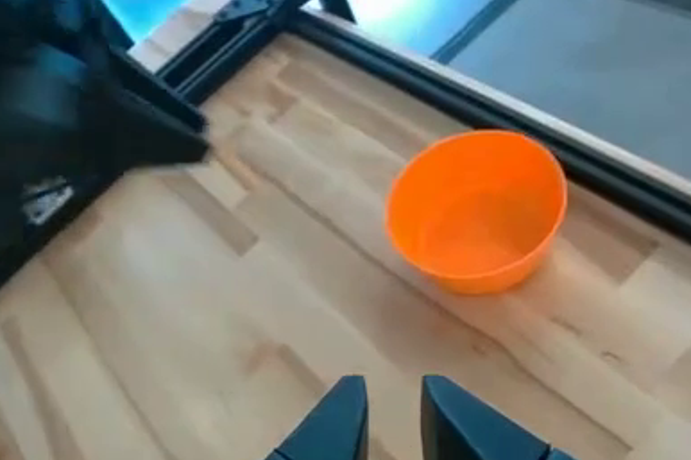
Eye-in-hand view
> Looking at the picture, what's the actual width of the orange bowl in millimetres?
about 113 mm
